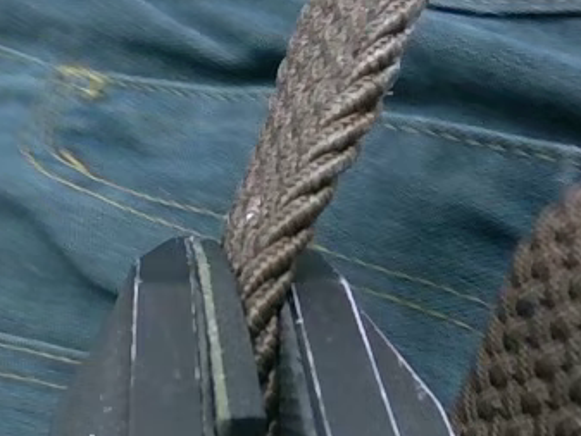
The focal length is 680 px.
How far back from the lens is pixel column 259, row 419, in mm?
Answer: 61
Say the depth of pixel column 523, row 395. Report lengths in mm.
Answer: 82
which is deeper pixel column 233, row 87 or pixel column 318, row 393
Answer: pixel column 233, row 87
Would you say pixel column 271, row 390 is behind pixel column 512, row 137, depth-wise, from the camera's view? Return a boolean.
Answer: False
From this vantage point, how far off is pixel column 276, row 426, in mm?
Answer: 69
